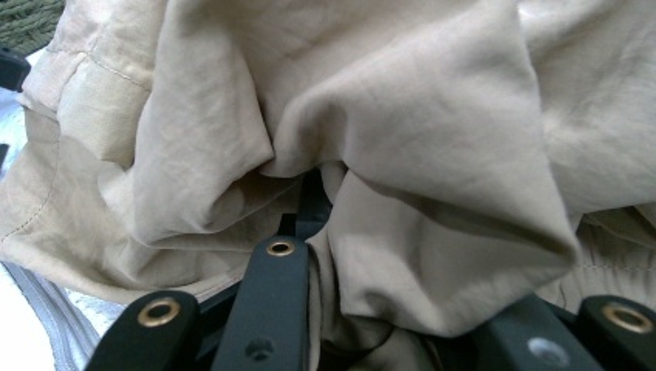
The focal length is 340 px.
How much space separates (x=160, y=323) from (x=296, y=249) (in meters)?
0.03

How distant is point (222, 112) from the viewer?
7.6 cm

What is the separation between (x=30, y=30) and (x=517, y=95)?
29.3 centimetres

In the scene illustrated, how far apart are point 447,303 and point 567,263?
0.068 ft

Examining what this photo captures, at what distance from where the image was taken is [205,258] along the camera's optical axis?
118 mm

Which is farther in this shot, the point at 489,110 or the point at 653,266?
the point at 653,266

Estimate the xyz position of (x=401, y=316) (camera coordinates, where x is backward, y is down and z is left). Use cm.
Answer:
(-6.7, 2.6, -1.5)

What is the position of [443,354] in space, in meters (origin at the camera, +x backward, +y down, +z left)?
(-0.067, 0.034, -0.023)

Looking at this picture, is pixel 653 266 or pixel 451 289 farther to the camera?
pixel 653 266

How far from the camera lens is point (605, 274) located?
13.5 cm

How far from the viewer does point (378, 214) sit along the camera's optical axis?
70 mm

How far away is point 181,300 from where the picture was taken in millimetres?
64

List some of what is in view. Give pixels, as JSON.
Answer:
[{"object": "garment", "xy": [401, 155]}]

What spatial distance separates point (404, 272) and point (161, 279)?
0.09 meters

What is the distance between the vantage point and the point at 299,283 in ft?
0.21

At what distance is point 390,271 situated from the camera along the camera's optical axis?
0.222 feet

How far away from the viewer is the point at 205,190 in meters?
0.08
